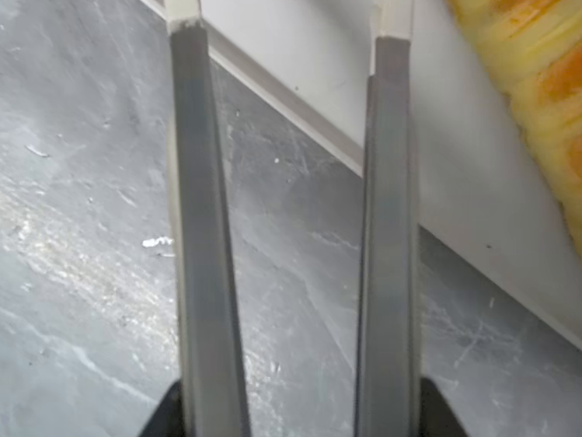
3D distance between the spot at <221, 413> and the spot at <288, 120>: 12.1 centimetres
3D distance between the spot at <80, 249> and the spot at <512, 147>: 17.2 centimetres
3D distance between the spot at <278, 344> and the spot at <34, 54>: 13.8 centimetres
the spot at <8, 319> distance to camera: 20.4 centimetres
depth to the spot at <34, 54>: 18.5 centimetres
the spot at <288, 120> observed depth: 18.8 centimetres
the spot at <80, 249> vs the spot at <221, 413> closest: the spot at <221, 413>
range to the spot at <278, 344>: 21.8 centimetres
